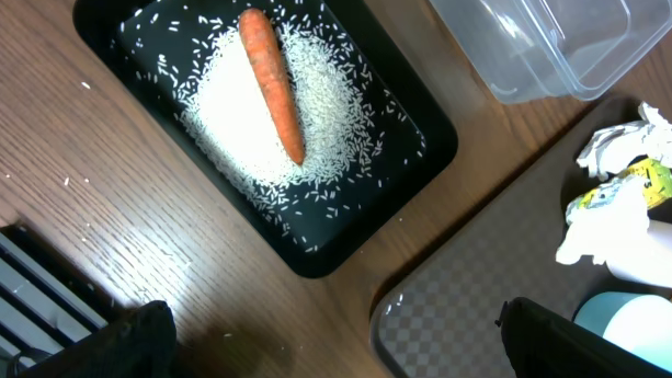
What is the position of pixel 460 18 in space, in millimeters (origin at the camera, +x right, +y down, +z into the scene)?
(115, -158, 328)

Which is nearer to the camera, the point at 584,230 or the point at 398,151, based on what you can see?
the point at 398,151

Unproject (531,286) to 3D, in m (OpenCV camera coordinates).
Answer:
(0.213, 0.107, 0.386)

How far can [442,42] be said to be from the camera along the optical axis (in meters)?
0.351

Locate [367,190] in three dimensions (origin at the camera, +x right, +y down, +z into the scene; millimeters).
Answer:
(30, 1, 336)

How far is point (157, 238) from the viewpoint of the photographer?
0.296m

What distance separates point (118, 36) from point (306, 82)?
153mm

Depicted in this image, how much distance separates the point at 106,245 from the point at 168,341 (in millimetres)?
242

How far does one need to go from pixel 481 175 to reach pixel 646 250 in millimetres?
191

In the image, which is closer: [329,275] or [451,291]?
[329,275]

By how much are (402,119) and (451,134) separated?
0.047 m

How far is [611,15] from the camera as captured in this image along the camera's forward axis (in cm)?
33.2

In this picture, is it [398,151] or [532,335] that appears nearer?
[532,335]

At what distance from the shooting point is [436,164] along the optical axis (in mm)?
342

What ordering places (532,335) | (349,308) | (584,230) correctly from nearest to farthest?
(532,335), (349,308), (584,230)

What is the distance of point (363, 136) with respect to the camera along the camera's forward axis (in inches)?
13.10

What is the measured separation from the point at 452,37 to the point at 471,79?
4.6cm

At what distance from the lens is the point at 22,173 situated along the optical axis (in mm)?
271

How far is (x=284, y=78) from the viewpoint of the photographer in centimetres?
29.4

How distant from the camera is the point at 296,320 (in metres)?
0.327

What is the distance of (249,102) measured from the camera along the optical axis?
0.305m

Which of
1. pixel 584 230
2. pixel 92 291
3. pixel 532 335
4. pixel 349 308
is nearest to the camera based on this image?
pixel 532 335

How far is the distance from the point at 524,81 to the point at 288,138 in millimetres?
215
